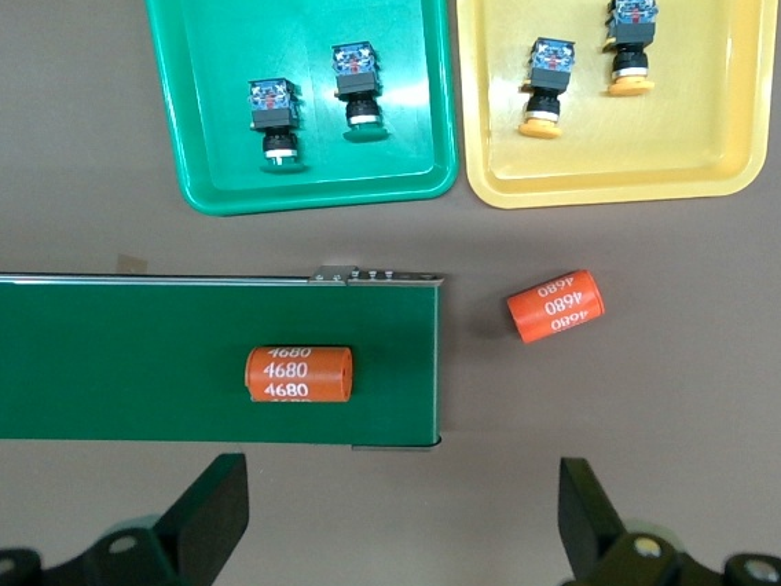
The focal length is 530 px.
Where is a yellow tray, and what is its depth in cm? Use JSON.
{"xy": [689, 138], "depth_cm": 48.7}
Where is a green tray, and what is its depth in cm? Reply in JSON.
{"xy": [239, 13], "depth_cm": 46.7}
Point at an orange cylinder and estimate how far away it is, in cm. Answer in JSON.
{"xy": [279, 372], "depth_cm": 44.0}
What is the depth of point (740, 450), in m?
0.559
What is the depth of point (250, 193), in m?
0.493
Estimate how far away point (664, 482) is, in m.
0.569
